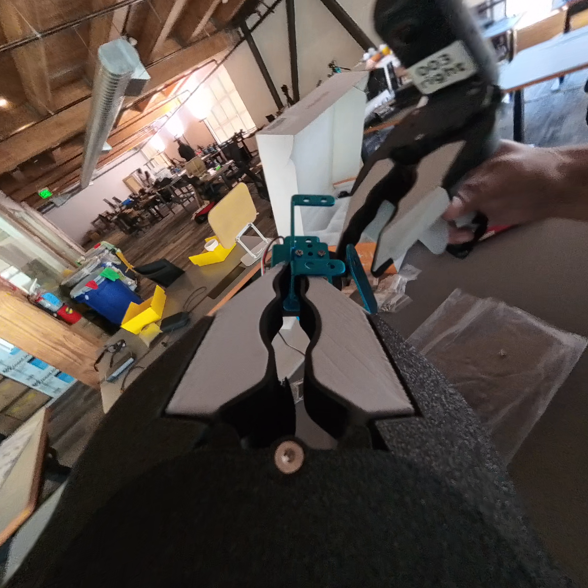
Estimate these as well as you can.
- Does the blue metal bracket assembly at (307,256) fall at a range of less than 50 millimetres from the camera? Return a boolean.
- False
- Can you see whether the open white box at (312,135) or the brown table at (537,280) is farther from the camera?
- The open white box
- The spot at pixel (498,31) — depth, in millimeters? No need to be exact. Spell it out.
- Two thousand seven hundred thirty-nine millimetres
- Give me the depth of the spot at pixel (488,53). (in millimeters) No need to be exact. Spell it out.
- One hundred seventy-eight millimetres
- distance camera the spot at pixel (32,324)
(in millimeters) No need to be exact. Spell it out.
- One thousand nine hundred thirty-two millimetres
